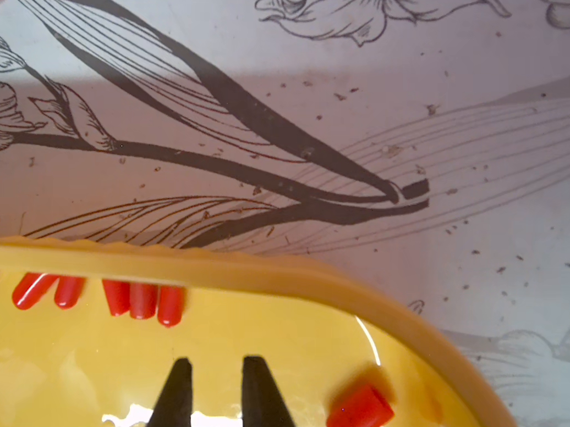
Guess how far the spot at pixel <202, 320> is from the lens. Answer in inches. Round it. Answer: 6 inches
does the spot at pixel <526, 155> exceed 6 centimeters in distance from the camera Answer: Yep
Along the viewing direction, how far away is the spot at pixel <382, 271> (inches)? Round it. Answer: 6 inches
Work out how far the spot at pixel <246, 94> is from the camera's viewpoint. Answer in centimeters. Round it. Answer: 14 centimeters
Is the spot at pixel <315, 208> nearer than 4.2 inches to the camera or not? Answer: Nope
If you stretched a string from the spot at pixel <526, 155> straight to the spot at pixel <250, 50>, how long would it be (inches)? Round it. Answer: 4 inches
